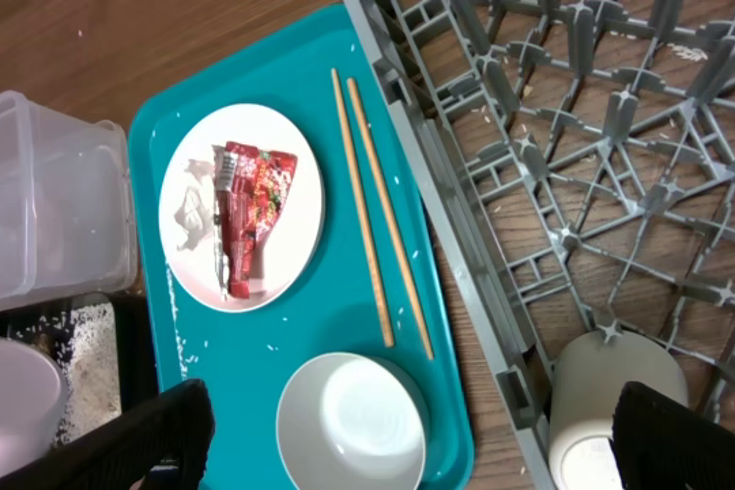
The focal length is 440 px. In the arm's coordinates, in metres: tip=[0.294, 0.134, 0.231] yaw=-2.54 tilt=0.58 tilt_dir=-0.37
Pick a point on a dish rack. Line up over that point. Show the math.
Dish rack: at (632, 177)
Going straight down, the gripper lands at: (517, 314)
Offset right in the picture ~ 0.067 m
Offset up in the picture ~ 0.086 m
Picture right, in the arm's axes = (cos(yaw), sin(yaw)) = (cos(-2.54), sin(-2.54)) = (-0.824, -0.566)
Picture up, in the arm's axes = (-sin(yaw), cos(yaw)) = (0.566, -0.824)
Move = offset right * picture right + offset up * picture up = 0.067 * (-0.824, -0.566) + 0.086 * (0.566, -0.824) = (-0.007, -0.109) m
Goal = tip + move = (0.294, 0.134) + (-0.007, -0.109) = (0.287, 0.025) m
Distance to move = sqrt((-0.007)**2 + (-0.109)**2) = 0.109 m
Lined up already (within 0.02 m)? 0.109 >= 0.02, so no
